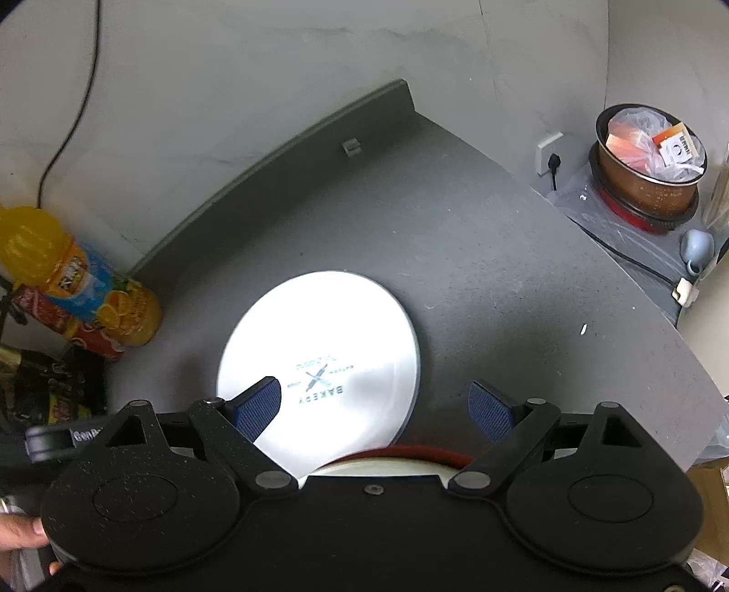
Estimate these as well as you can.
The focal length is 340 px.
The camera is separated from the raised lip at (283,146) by 0.38 m.
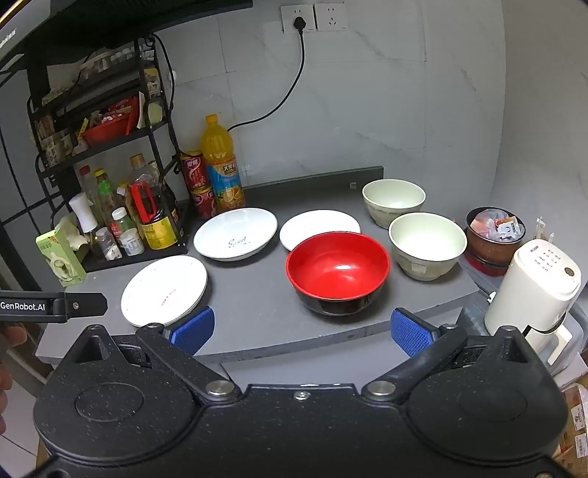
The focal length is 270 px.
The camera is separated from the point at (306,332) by 0.42 m.
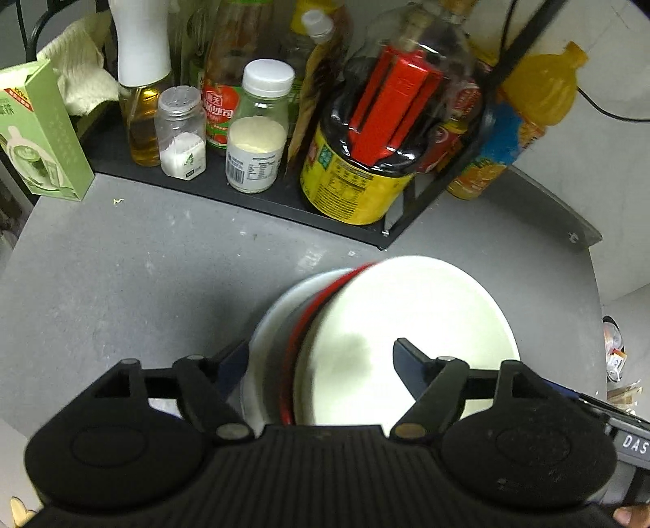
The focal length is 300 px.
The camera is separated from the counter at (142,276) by 0.24 m.
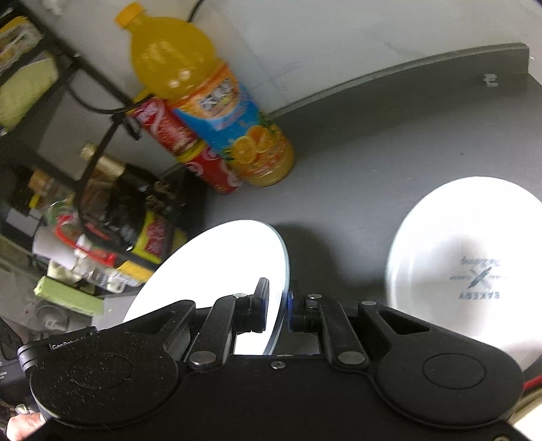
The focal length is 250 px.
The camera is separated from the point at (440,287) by 0.18 m.
